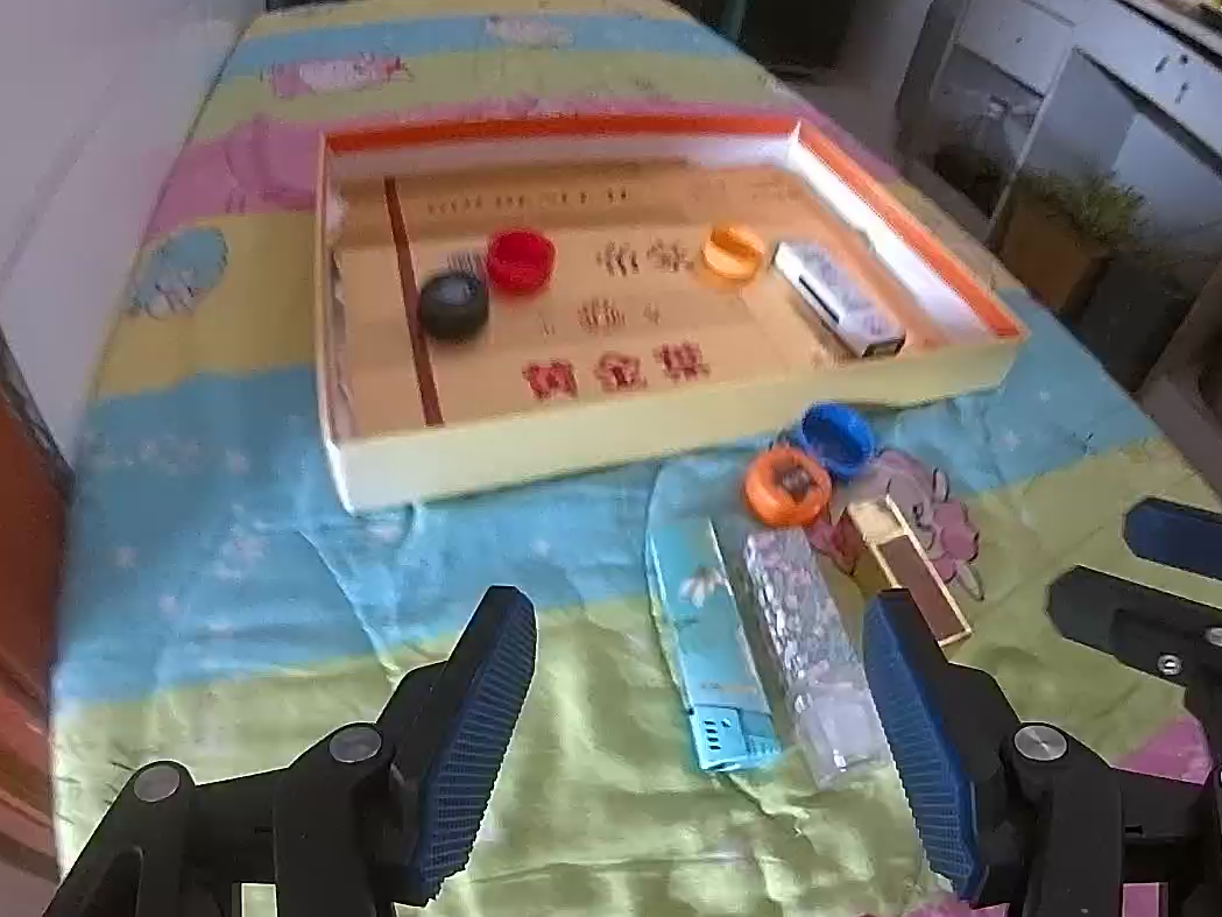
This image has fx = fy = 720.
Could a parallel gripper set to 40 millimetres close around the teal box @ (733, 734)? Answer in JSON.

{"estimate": true}

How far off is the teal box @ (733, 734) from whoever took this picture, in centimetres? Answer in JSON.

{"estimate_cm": 18.2}

